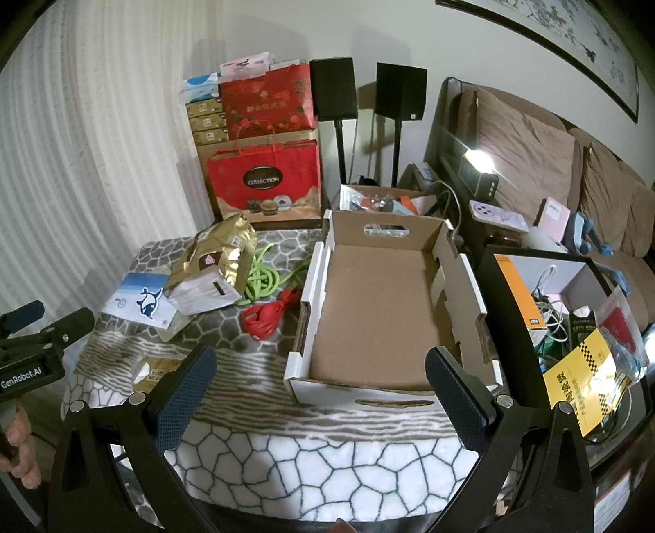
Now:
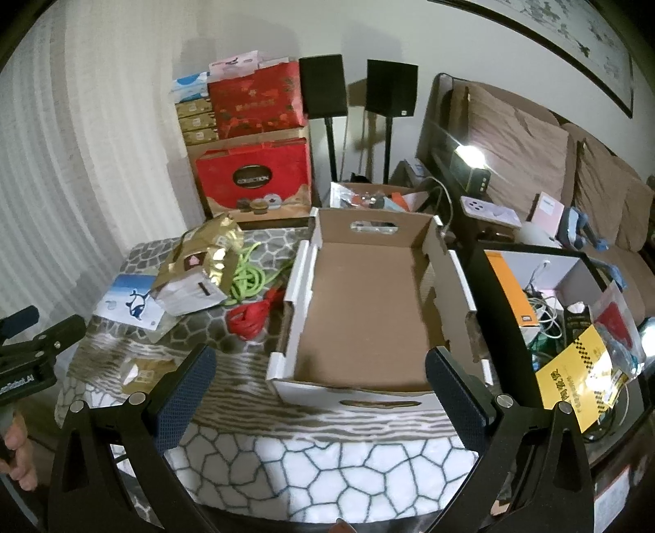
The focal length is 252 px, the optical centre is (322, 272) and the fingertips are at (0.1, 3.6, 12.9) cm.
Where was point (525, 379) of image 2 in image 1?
[533, 381]
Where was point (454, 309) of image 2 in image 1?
[465, 311]
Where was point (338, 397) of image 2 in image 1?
[352, 396]
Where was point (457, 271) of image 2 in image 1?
[468, 274]
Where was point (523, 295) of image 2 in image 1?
[531, 299]
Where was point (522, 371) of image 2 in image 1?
[530, 373]
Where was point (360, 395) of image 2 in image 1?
[374, 394]
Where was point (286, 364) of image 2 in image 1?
[303, 364]
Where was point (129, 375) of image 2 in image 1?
[140, 373]
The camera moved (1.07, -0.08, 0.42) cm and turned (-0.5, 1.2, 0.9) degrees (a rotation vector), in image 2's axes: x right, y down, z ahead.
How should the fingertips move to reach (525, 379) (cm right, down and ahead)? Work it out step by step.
Match in image 1: (533, 381)
Lens distortion: too large to triangulate
Depth ≈ 16.9 cm
Right of the camera ≈ 19.8 cm
Down from the camera ≈ 10.5 cm
Offset = (right, down, depth) − fingertips = (19.8, 10.5, 16.9) − (0.1, 3.6, 12.9) = (19.7, 6.9, 4.0) cm
Would closing now pinch that exact spot? no
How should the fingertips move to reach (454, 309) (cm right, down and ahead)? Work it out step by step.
Match in image 1: (465, 311)
Lens distortion: too large to triangulate
Depth ≈ 24.2 cm
Right of the camera ≈ 14.2 cm
Down from the camera ≈ 3.9 cm
Offset = (right, down, depth) − fingertips = (14.2, 3.9, 24.2) − (0.1, 3.6, 12.9) = (14.1, 0.3, 11.3) cm
Would closing now pinch that exact spot? no
